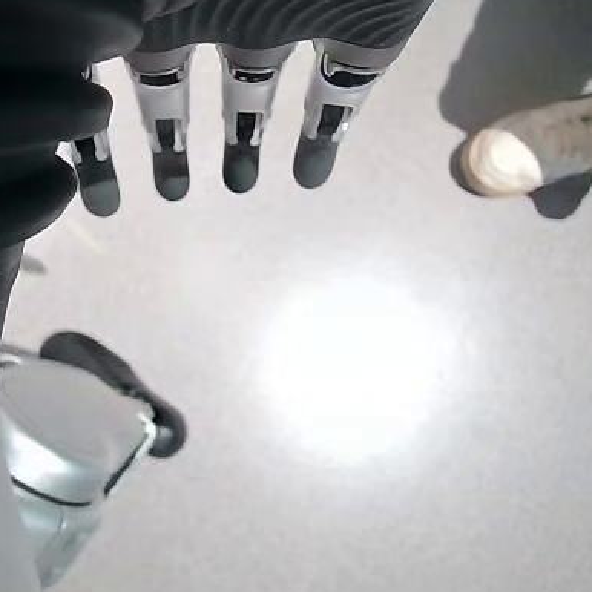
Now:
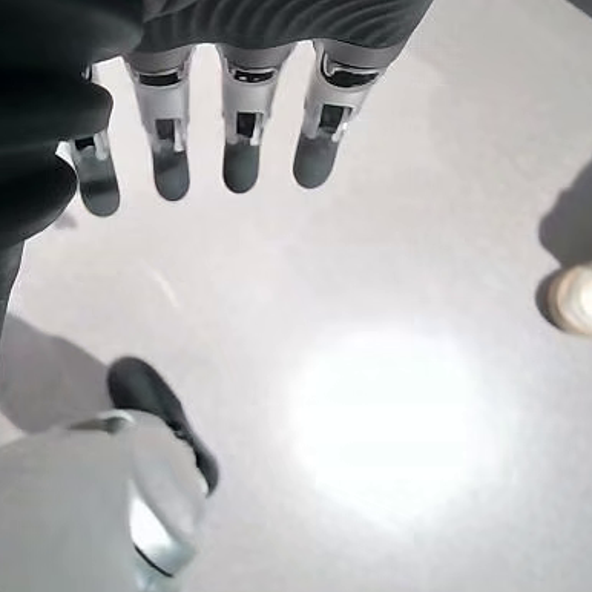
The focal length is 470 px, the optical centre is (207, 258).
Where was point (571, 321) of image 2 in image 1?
[488, 183]
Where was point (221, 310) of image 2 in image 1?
[151, 259]
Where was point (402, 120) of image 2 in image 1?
hidden
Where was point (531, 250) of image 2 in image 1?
[437, 128]
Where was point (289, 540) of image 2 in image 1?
[274, 470]
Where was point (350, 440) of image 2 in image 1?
[310, 354]
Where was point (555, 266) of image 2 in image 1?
[462, 136]
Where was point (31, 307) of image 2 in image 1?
out of view
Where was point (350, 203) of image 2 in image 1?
hidden
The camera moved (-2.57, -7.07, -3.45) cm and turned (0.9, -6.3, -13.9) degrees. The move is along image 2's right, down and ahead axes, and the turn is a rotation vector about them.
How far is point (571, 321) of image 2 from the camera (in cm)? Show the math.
Same point in image 1: (488, 183)
Lens distortion: small
Corrected for the turn = (488, 183) rotated by (-0.9, 6.3, 13.9) degrees = (573, 266)
Disparity in y = 266 - 321 = -55 px
Pixels from centre = 266 - 258 = 8 px
Depth = (focal length * move down - pixels from centre * move ahead) / disparity = (470 * (-7.07) - 8 * (-3.45)) / (-55) = (-3322.9 - (-27.6)) / (-55) = -3295.3 / (-55) = 59.9 cm
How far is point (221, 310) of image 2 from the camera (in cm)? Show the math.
Same point in image 1: (151, 259)
Lens distortion: small
Corrected for the turn = (151, 259) rotated by (-0.9, 6.3, 13.9) degrees = (203, 259)
Disparity in y = 259 - 310 = -51 px
Pixels from centre = 259 - 258 = 1 px
Depth = (focal length * move down - pixels from centre * move ahead) / disparity = (470 * (-7.07) - 1 * (-3.45)) / (-51) = (-3322.9 - (-3.45)) / (-51) = -3319.45 / (-51) = 65.1 cm
